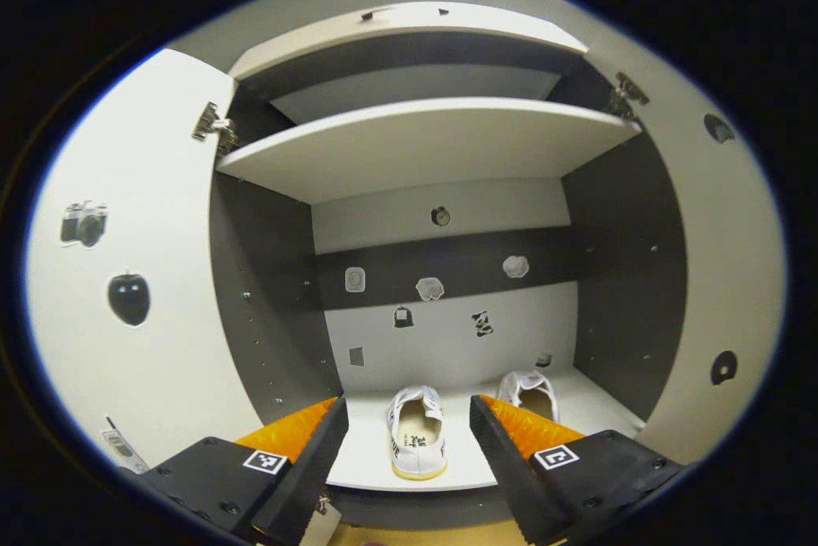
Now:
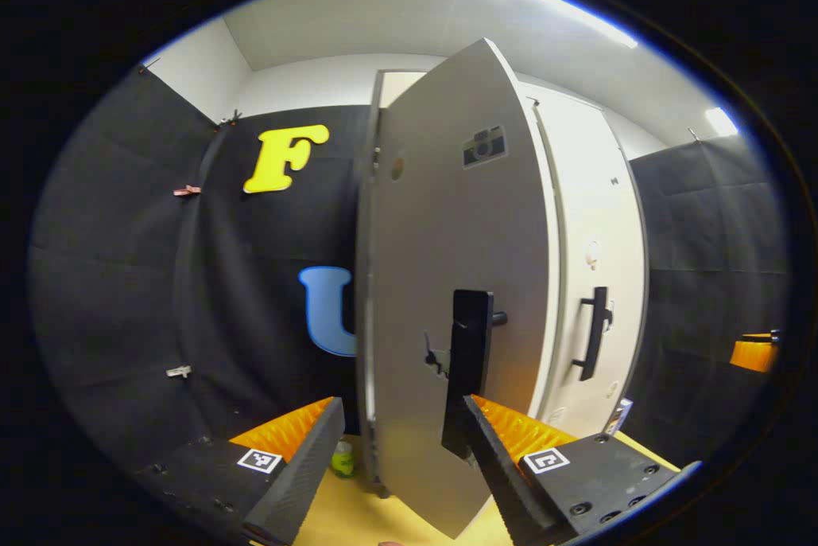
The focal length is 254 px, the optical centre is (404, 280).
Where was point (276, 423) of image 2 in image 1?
on the gripper
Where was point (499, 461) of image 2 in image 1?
on the gripper
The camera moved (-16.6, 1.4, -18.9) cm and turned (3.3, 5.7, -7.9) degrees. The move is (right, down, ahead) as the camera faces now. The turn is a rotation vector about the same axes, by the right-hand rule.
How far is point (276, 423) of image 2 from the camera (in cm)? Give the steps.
In image 1: it moves with the camera, so can't triangulate
Depth by eye: about 9.2 cm
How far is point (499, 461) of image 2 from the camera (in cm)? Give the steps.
In image 1: it moves with the camera, so can't triangulate
Depth by eye: about 6.8 cm
